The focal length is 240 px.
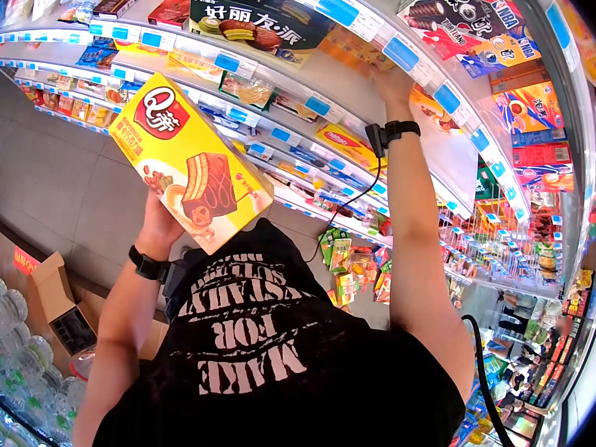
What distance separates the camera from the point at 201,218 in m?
0.27

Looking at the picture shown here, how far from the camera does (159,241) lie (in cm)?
33.4

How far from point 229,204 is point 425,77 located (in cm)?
30.8

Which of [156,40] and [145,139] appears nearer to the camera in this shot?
[145,139]

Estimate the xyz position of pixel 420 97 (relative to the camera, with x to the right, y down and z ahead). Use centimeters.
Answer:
(33.3, -32.8, 50.8)

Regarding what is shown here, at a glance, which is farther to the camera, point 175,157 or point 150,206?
point 150,206

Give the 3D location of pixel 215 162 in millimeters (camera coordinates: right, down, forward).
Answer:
(-93, -69, 251)

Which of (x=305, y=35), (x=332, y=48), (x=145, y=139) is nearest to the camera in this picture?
(x=145, y=139)

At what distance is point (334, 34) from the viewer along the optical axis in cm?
36.6

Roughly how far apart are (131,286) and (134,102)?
0.28 metres

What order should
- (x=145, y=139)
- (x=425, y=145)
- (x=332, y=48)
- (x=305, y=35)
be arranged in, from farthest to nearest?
(x=425, y=145), (x=332, y=48), (x=305, y=35), (x=145, y=139)

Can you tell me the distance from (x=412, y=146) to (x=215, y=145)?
12.92 inches

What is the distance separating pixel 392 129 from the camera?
0.39 meters

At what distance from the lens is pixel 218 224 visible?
26.9 cm

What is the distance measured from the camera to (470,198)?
652 mm

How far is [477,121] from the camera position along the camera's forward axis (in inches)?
10.99

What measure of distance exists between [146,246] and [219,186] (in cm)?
18.6

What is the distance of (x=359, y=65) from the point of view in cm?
42.8

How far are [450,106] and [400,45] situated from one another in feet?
0.40

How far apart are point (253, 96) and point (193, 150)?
0.36 metres

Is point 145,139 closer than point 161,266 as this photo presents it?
Yes

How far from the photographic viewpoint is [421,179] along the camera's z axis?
1.214 feet

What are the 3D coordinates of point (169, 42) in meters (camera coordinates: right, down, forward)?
(-0.244, -0.355, 0.313)
